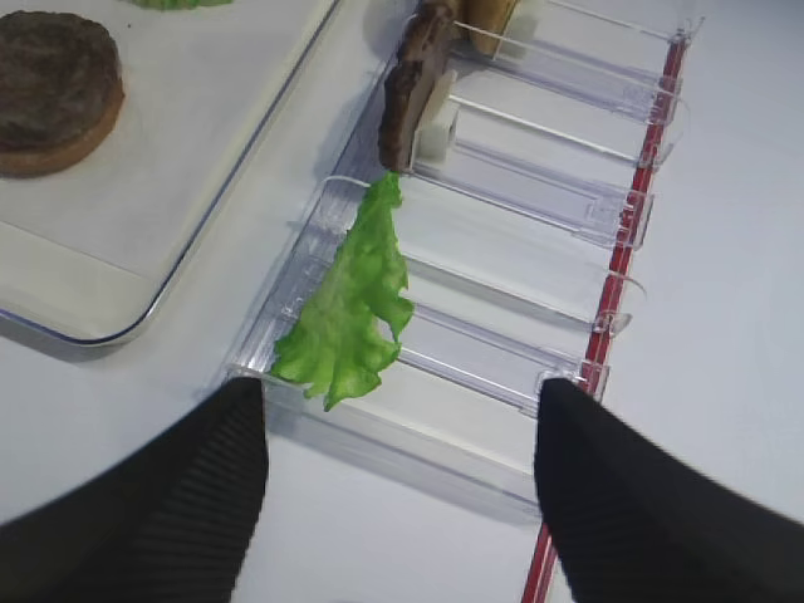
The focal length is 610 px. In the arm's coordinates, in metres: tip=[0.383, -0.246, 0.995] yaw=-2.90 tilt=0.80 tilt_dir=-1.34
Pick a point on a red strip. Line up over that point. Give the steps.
Red strip: at (540, 577)
Spot straight below the gripper: (397, 497)
Offset right in the picture ≈ 0.067 m
Offset up in the picture ≈ -0.035 m
Picture right, in the arm's axes = (cos(yaw), sin(yaw)) = (cos(-2.90), sin(-2.90)) = (-0.971, -0.239)
Picture up, in the arm's axes = (-sin(yaw), cos(yaw)) = (0.239, -0.971)
Move = offset right * picture right + offset up * picture up = 0.067 * (-0.971, -0.239) + (-0.035) * (0.239, -0.971) = (-0.073, 0.018) m
Target = tip + move = (0.383, -0.246) + (-0.073, 0.018) = (0.310, -0.228) m
Distance to move = sqrt((-0.073)^2 + 0.018^2) = 0.075 m
Lined up before moving (within 0.02 m)? 0.075 >= 0.02, so no
